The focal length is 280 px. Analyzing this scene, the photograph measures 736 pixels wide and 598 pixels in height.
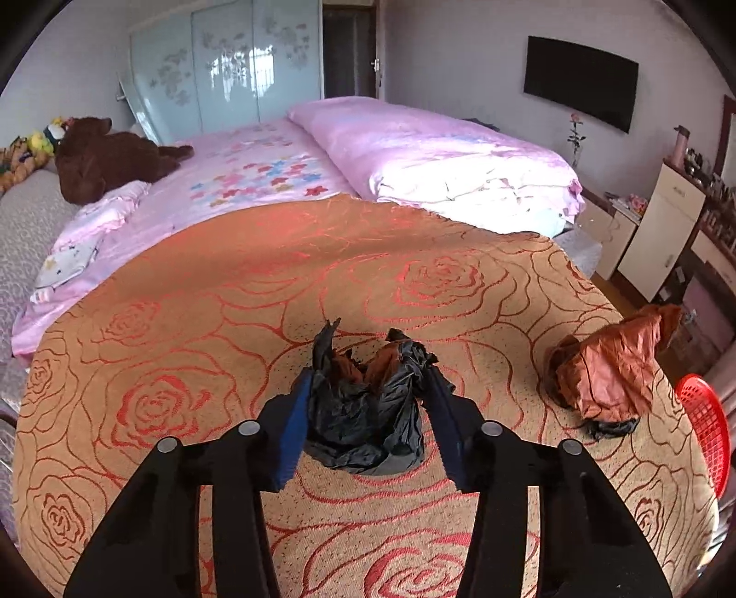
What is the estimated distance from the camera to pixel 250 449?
0.213ft

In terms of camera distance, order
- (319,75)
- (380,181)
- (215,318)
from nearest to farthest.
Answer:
(215,318) → (380,181) → (319,75)

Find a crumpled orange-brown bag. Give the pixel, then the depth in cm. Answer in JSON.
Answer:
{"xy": [607, 373], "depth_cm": 10.8}

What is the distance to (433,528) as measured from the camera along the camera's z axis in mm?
99

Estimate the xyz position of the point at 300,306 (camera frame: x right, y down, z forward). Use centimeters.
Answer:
(-4.8, 0.0, 19.6)

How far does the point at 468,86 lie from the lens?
1981mm

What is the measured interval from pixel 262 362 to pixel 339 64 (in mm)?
3817

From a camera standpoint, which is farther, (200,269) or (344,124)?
(344,124)

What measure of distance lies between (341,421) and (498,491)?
0.065 metres

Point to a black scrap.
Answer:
(612, 428)

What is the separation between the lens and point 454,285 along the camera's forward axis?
21.5cm

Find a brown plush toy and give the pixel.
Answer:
[106, 157]

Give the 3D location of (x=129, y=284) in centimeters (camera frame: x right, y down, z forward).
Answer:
(-24.9, -2.3, 21.7)

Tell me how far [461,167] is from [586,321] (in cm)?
49.0

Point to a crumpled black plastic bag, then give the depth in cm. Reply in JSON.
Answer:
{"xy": [364, 414], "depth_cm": 10.2}

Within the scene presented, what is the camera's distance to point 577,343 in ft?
0.421

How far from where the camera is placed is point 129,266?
0.814 ft

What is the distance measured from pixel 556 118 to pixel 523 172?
5.064 ft

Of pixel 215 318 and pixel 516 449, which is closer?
pixel 516 449

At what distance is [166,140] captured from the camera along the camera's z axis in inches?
87.93

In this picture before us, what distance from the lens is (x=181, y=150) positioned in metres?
1.103
